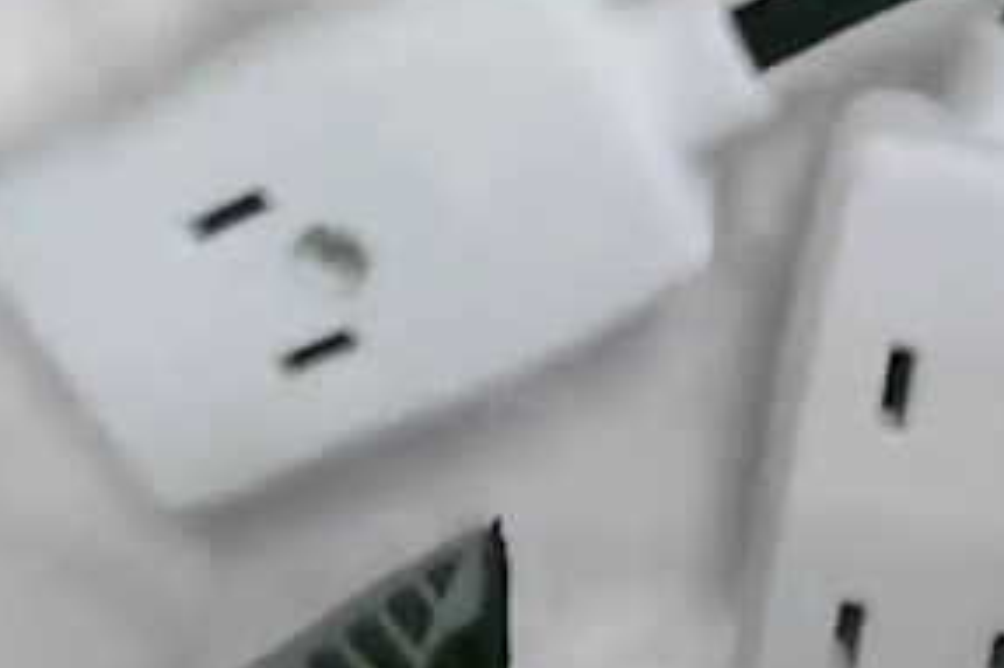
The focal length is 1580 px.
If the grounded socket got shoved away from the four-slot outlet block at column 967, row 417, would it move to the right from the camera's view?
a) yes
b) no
b) no
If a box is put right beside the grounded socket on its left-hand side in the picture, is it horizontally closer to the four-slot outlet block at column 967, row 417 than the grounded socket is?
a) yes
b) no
b) no
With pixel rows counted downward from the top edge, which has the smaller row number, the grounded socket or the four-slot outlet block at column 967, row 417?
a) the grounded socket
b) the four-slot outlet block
a) the grounded socket
